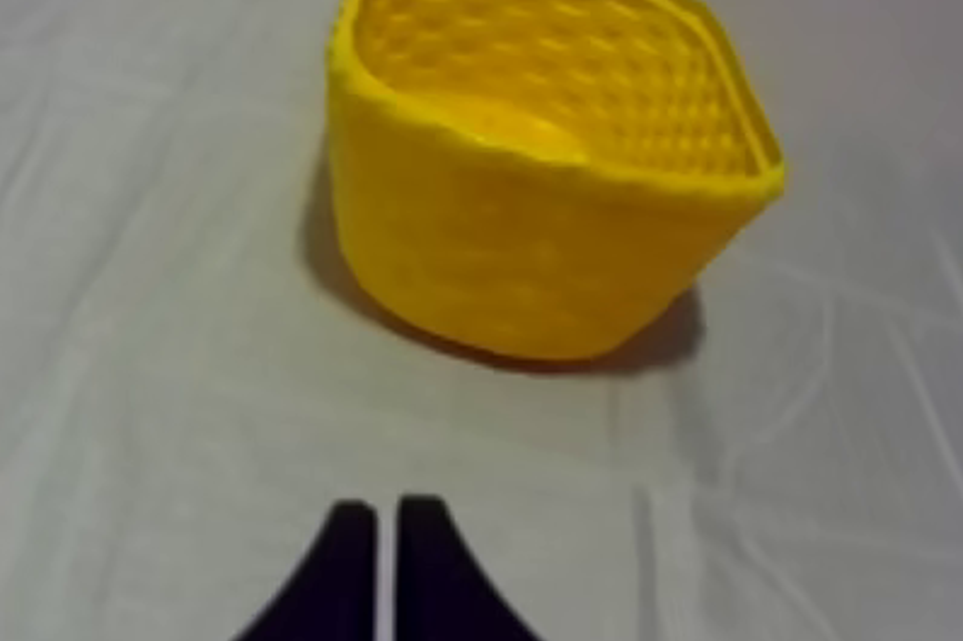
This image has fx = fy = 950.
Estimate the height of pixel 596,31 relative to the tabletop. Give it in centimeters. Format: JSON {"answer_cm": 6.4}
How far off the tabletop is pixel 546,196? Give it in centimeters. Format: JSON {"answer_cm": 9.0}
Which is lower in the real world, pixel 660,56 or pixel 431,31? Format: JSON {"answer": "pixel 431,31"}
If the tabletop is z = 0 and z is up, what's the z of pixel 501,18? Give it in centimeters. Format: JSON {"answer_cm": 5.5}
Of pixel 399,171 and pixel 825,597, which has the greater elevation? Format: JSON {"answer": "pixel 399,171"}
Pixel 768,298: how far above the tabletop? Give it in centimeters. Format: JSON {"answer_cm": 0.0}
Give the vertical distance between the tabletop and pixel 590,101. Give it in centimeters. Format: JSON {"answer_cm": 2.8}
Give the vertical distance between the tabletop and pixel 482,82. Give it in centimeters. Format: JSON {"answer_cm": 1.7}
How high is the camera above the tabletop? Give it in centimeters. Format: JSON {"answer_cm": 26.4}
